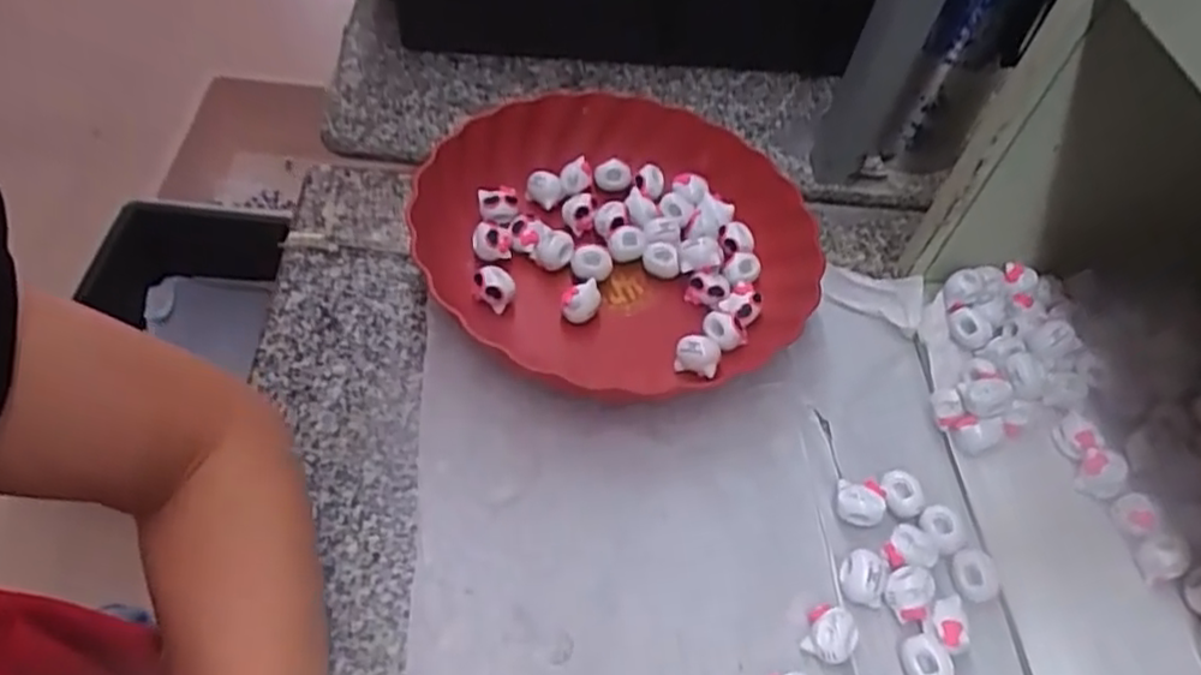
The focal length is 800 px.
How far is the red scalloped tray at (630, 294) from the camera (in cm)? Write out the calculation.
Edges: (409, 244), (820, 244)
Actual size ≈ 26.0 cm
Size in the image = 820 − 409 = 411 px
Distance from the camera = focal length × actual size / size in the image = 800 × 26.0 / 411 = 50.6 cm
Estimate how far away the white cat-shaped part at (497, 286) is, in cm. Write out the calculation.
Edges: (476, 270), (511, 301)
Actual size ≈ 2.8 cm
Size in the image = √((511 − 476)² + (301 − 270)²) = 47 px
Distance from the camera = focal length × actual size / size in the image = 800 × 2.8 / 47 = 47.7 cm
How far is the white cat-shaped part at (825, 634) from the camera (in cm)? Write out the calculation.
Edges: (840, 606), (823, 662)
Actual size ≈ 2.8 cm
Size in the image = √((840 − 823)² + (662 − 606)²) = 59 px
Distance from the camera = focal length × actual size / size in the image = 800 × 2.8 / 59 = 38.0 cm
